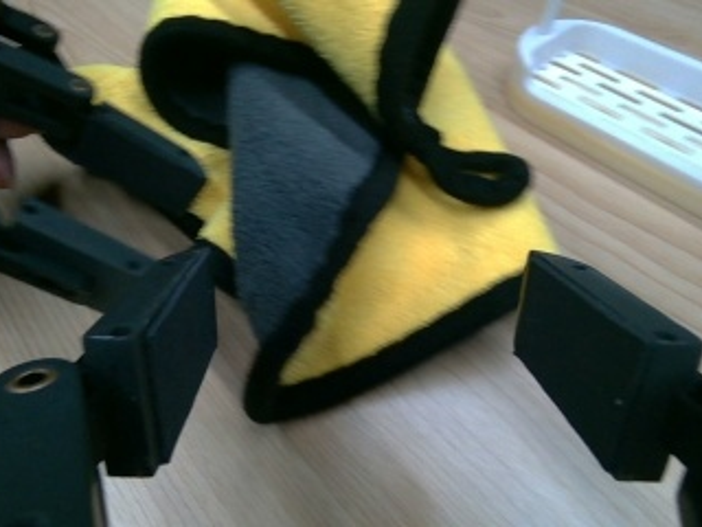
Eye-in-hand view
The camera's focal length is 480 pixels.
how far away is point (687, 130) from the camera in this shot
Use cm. Around 22.0 cm.
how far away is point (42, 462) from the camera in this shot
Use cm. Around 4.9 cm.
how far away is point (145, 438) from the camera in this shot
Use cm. Around 6.8 cm.
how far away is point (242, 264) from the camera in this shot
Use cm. Around 13.3 cm.
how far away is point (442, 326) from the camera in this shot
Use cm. Around 15.0 cm.
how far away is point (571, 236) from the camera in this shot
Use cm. Around 19.3 cm.
